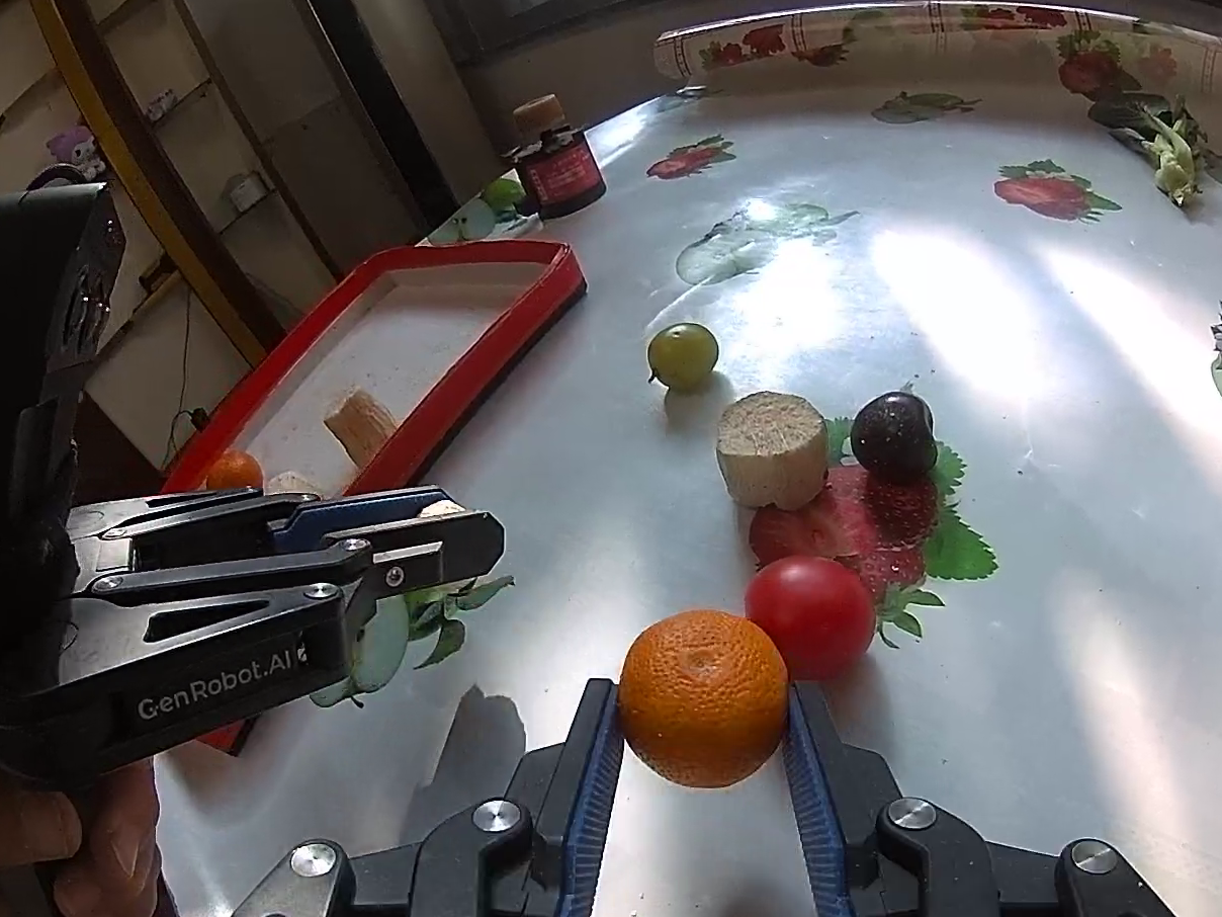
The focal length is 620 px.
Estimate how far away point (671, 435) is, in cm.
23.1
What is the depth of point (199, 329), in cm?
149.1
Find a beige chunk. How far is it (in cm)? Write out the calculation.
Pixel: (769, 436)
Opposite edges: (768, 504), (776, 393)
Apparent size = √((776 − 768)² + (504 − 393)²) = 111 px
Physical size ≈ 3.5 cm
Depth = focal length × physical size / apparent size = 620 × 3.5 / 111 = 19.5 cm
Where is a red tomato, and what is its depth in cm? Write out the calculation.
Pixel: (813, 605)
Opposite edges: (776, 562), (853, 662)
Apparent size = √((853 − 776)² + (662 − 562)²) = 126 px
Physical size ≈ 3.1 cm
Depth = focal length × physical size / apparent size = 620 × 3.1 / 126 = 15.3 cm
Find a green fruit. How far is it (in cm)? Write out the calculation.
Pixel: (684, 353)
Opposite edges: (647, 357), (717, 357)
Apparent size = 717 − 647 = 70 px
Physical size ≈ 2.7 cm
Depth = focal length × physical size / apparent size = 620 × 2.7 / 70 = 23.9 cm
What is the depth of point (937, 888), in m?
0.064
